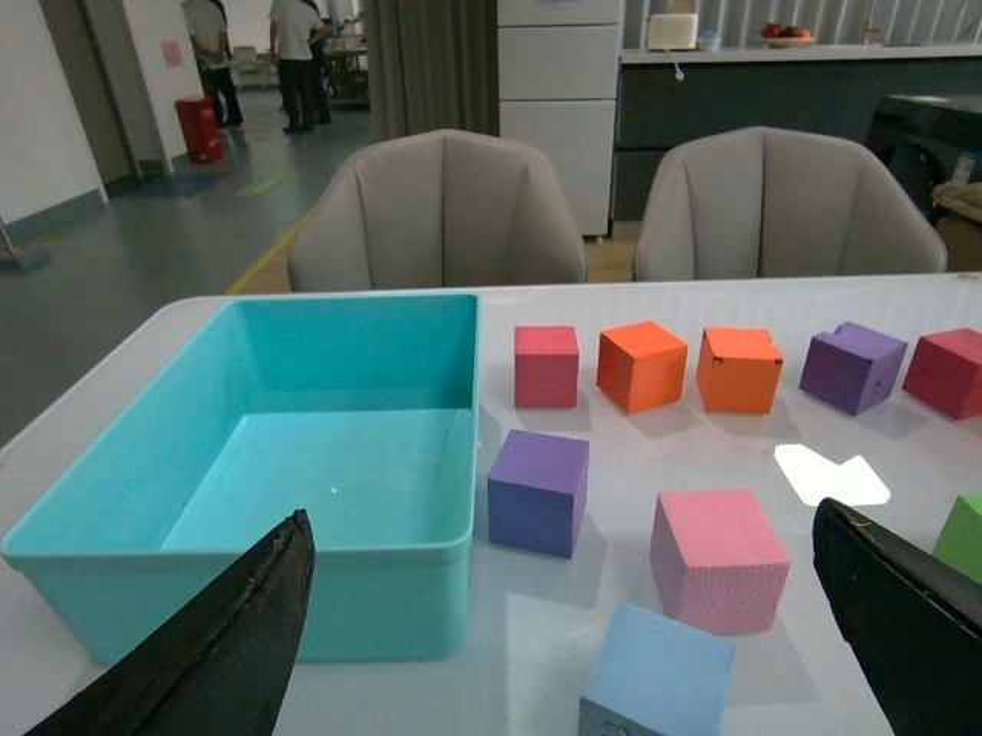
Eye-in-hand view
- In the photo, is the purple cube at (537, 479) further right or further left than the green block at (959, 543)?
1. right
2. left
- 2
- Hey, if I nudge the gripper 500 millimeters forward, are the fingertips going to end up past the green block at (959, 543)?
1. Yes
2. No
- 1
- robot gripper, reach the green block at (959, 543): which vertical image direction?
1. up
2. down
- 2
